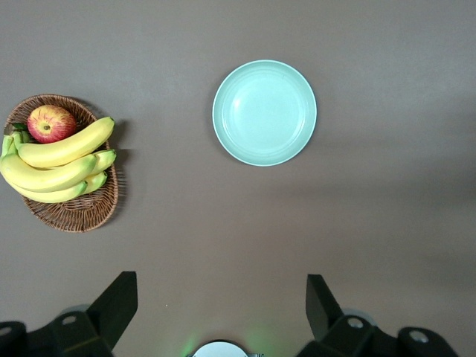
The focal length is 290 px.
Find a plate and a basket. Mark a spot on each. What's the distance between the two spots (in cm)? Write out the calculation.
Plate: at (265, 107), depth: about 56.8 cm
Basket: at (83, 213), depth: about 61.4 cm
Difference across the image: about 44.1 cm
Depth difference = 61.4 - 56.8 = 4.6 cm
Total distance = sqrt(difference across the image^2 + depth difference^2) = sqrt(44.1^2 + 4.6^2) = 44.3 cm
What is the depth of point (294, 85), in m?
0.55
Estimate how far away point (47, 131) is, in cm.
51.2
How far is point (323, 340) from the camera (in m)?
0.09
